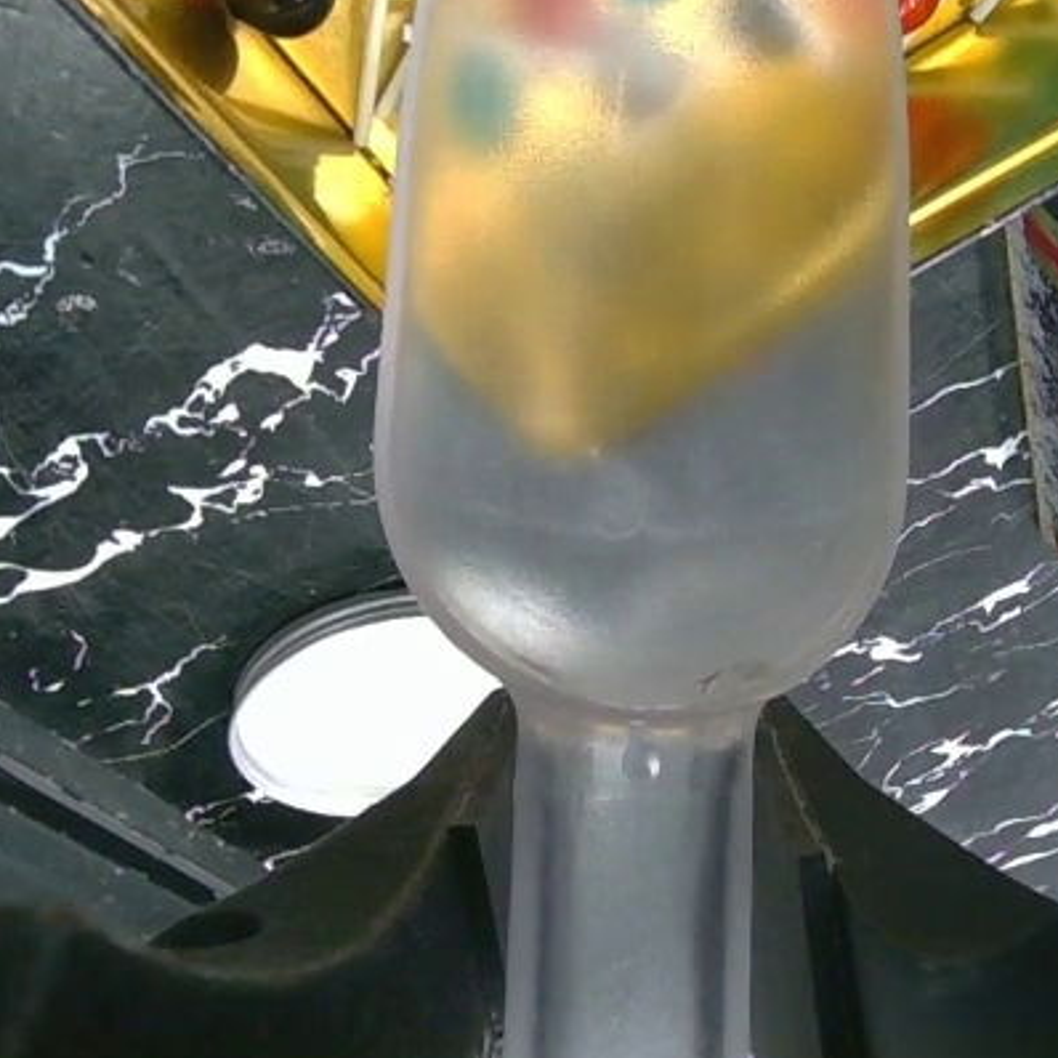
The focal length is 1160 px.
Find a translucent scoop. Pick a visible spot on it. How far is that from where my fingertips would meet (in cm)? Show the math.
Where the fingertips would meet: at (638, 705), depth ≈ 14.9 cm
Translucent scoop: at (647, 312), depth ≈ 11.5 cm
Ahead = object depth − fingertip depth = 11.5 − 14.9 = -3.4 cm
Right of the fingertips ≈ 0.1 cm
Down from the fingertips ≈ -4.3 cm
Total distance = √(ahead² + right² + down²) = √((-3.4)² + 0.1² + (-4.3)²) = 5.5 cm
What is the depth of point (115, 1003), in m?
0.036
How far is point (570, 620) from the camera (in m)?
0.117
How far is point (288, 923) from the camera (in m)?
0.073
